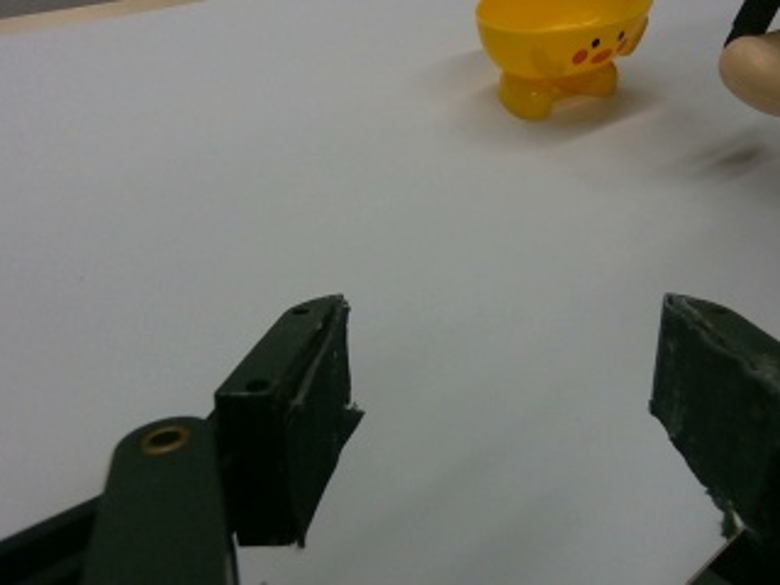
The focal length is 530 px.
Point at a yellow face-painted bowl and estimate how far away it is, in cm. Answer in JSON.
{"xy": [552, 40], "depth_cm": 29.3}
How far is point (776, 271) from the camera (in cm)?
25.8
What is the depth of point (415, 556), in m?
0.160
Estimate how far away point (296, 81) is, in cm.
35.0
